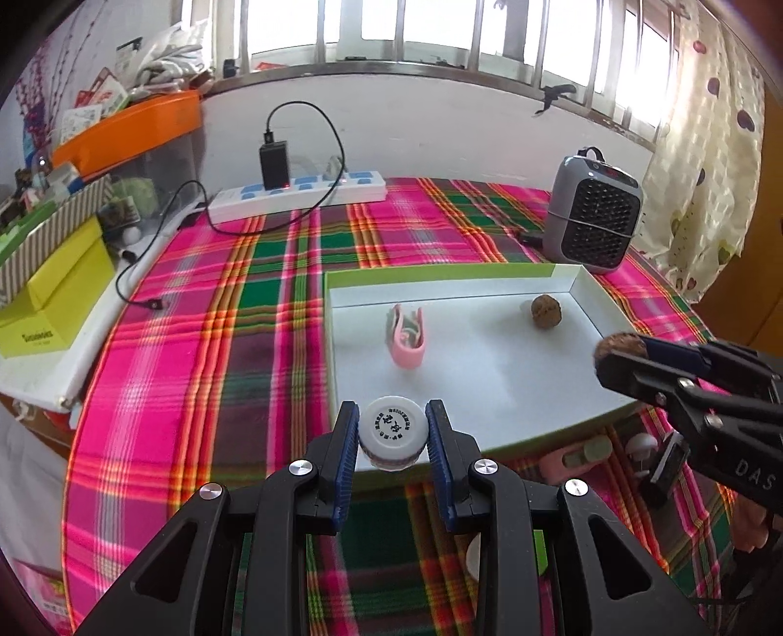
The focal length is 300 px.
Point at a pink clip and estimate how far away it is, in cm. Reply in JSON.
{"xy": [406, 329], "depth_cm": 20.5}
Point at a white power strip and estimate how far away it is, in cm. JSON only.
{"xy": [245, 202], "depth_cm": 34.4}
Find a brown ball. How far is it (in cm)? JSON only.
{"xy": [544, 310], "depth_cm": 21.8}
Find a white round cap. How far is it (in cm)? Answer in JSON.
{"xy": [392, 427], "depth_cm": 10.6}
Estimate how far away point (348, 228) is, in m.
0.333
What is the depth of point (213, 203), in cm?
34.5
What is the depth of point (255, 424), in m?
0.165
